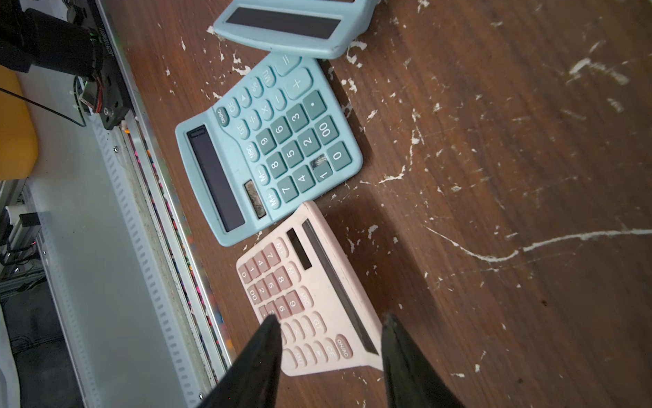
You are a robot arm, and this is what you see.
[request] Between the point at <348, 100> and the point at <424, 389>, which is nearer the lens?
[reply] the point at <424, 389>
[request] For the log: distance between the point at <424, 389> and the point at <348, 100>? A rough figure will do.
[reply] 172 millimetres
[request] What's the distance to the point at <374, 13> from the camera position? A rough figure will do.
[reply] 166 millimetres
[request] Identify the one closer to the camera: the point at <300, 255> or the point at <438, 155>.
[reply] the point at <438, 155>
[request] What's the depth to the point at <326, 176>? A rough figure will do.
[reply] 182 millimetres
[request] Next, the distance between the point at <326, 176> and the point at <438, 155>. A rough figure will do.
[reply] 82 millimetres
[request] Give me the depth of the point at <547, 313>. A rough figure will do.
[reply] 143 millimetres
